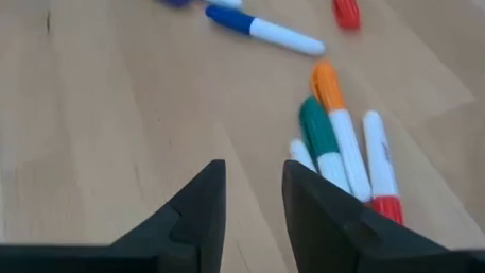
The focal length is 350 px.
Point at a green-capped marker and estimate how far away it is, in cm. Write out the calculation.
Position in the image: (315, 124)
Endpoints: (311, 151), (336, 142)
Apparent size = √((336 - 311)² + (151 - 142)²) = 27 px
Physical size ≈ 1.4 cm
Depth = focal length × physical size / apparent size = 350 × 1.4 / 27 = 18.1 cm
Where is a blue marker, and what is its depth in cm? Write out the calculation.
Position in the image: (228, 17)
Endpoints: (206, 9), (322, 52)
Apparent size = √((322 - 206)² + (52 - 9)²) = 124 px
Physical size ≈ 8.9 cm
Depth = focal length × physical size / apparent size = 350 × 8.9 / 124 = 25.1 cm
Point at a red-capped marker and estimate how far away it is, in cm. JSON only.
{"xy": [346, 11], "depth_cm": 23.3}
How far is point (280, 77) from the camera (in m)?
0.225
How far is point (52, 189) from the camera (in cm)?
20.9
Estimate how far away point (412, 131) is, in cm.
19.5
